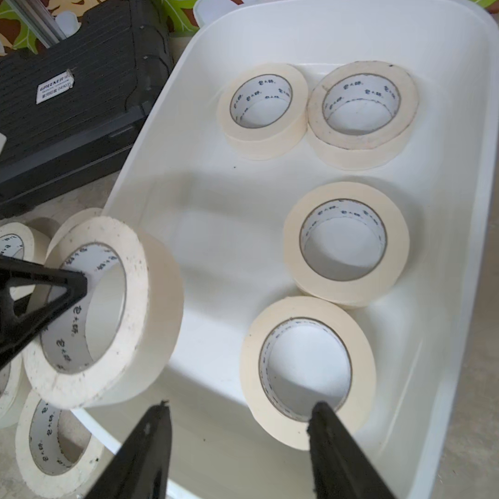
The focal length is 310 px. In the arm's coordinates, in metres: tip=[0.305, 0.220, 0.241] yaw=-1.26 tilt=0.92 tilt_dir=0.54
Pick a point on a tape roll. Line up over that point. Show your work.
Tape roll: pixel (365, 99)
Going straight down, the gripper lands at: (307, 405)
Error right in the image ≈ 0.100 m
Error up in the image ≈ 0.322 m
Image right, in the arm's axes = (cos(yaw), sin(yaw)) = (cos(-1.26), sin(-1.26)) = (0.306, -0.952)
Image up, in the arm's axes = (-sin(yaw), cos(yaw)) = (0.952, 0.306)
Move = error right · image right + error up · image up = 0.100 · (0.306, -0.952) + 0.322 · (0.952, 0.306) = (0.337, 0.003) m
Goal = tip + move = (0.305, 0.220) + (0.337, 0.003) = (0.642, 0.223) m
Length of the move = √(0.337² + 0.003²) = 0.337 m
Lined up to begin with (within 0.02 m)? 0.337 ≥ 0.02, so no
